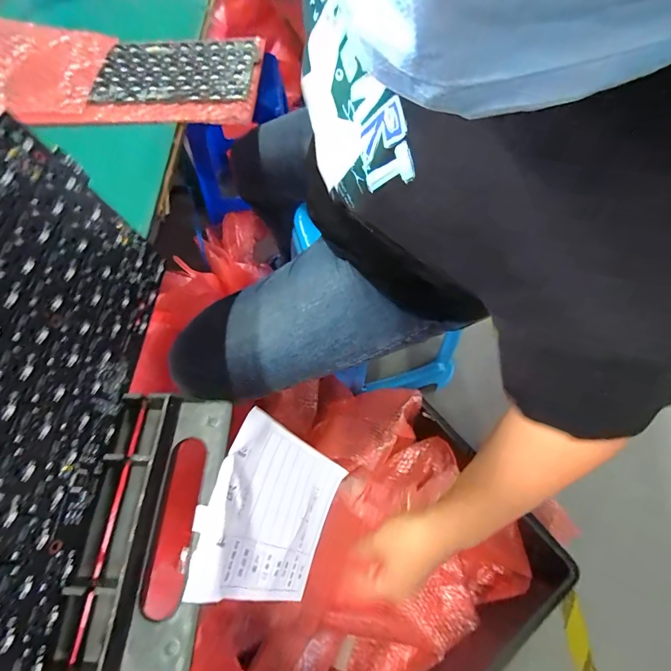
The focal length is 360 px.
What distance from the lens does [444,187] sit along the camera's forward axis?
228 mm

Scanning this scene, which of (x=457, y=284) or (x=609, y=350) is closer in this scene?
(x=609, y=350)

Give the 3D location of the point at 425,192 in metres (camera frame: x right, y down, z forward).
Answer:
(0.060, -0.096, 0.239)

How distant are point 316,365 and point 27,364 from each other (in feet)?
1.08

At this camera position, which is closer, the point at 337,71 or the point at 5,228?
the point at 5,228

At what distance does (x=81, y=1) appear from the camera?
0.51m

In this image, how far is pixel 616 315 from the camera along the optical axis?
0.20m

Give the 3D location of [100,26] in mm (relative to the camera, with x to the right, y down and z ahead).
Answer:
(-344, -454, 526)

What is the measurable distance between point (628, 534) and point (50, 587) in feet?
5.34

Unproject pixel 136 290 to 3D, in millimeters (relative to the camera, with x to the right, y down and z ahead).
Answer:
(-132, -30, 238)

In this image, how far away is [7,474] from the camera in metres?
0.16

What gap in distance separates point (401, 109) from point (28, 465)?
0.29 meters

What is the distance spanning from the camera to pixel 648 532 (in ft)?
3.88

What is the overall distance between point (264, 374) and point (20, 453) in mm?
301

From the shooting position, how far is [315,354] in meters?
0.46

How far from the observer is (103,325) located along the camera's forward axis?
21.2 cm

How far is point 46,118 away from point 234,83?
0.645 feet

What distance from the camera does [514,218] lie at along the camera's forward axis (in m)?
0.21

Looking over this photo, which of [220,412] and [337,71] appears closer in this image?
[220,412]

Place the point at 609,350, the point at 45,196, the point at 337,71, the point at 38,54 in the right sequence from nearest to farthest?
the point at 45,196
the point at 609,350
the point at 337,71
the point at 38,54

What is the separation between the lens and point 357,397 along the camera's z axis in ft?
2.58

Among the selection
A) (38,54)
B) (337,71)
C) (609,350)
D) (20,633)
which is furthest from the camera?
(38,54)

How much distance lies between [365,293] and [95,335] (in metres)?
0.32
